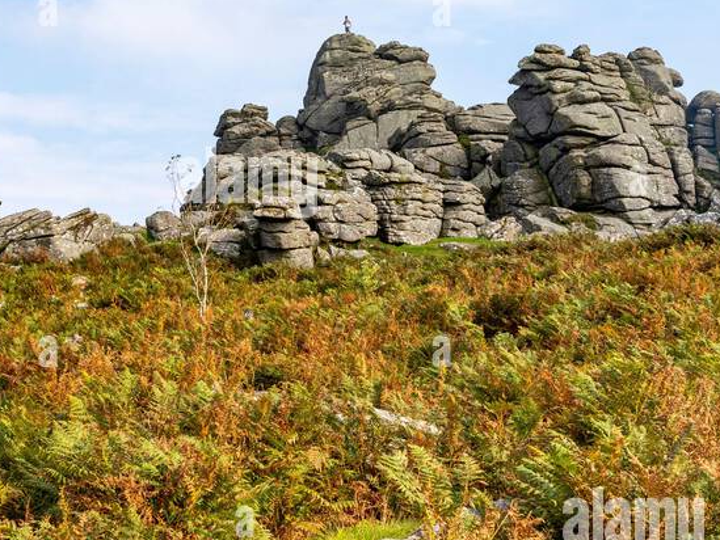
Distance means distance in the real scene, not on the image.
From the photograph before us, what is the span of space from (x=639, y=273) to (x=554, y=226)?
2661 centimetres

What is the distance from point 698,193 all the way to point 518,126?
14336mm

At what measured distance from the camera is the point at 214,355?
1124cm

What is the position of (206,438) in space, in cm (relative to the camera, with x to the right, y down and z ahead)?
(-152, 164, 764)

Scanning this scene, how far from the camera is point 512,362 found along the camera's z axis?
9989mm

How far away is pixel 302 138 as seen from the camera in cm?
5870

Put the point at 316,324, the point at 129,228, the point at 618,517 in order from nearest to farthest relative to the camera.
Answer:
the point at 618,517
the point at 316,324
the point at 129,228

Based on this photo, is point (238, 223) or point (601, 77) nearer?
point (238, 223)

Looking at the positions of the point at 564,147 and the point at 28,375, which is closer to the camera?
the point at 28,375

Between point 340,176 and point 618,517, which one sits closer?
point 618,517

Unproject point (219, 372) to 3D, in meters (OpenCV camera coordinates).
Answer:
(-1.93, 1.39, 10.63)

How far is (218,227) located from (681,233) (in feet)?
43.9

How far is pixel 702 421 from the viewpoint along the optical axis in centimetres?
703

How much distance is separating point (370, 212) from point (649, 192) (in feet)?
81.0

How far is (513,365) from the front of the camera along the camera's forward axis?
9.84 m

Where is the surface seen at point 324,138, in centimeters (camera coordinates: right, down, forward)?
(-268, -937, 5583)

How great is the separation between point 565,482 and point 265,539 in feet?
7.45

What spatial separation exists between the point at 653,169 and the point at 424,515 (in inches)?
1958

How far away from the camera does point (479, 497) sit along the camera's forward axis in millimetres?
6349

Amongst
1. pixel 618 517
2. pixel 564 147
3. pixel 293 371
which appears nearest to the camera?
pixel 618 517

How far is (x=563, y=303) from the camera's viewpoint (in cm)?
1327

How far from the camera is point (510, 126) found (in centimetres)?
5301

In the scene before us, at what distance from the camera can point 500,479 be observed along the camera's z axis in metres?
6.68
